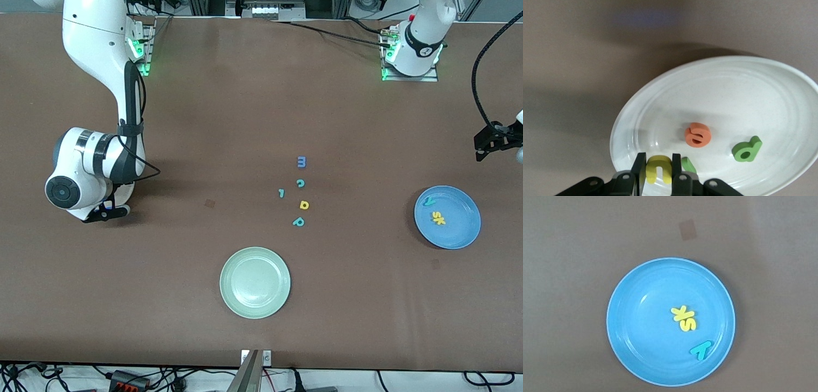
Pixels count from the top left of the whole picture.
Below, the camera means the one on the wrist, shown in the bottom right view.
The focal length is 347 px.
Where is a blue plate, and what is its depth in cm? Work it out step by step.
Location: (634, 335)
Endpoints: (606, 322), (735, 322)
Apparent size = 735 − 606 = 129 px
Physical size ≈ 19.9 cm
Distance = focal length × physical size ÷ apparent size = 347 × 19.9 ÷ 129 = 53.5 cm
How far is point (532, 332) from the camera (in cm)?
56.8
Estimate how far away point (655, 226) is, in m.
0.547
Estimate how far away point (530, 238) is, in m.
0.562
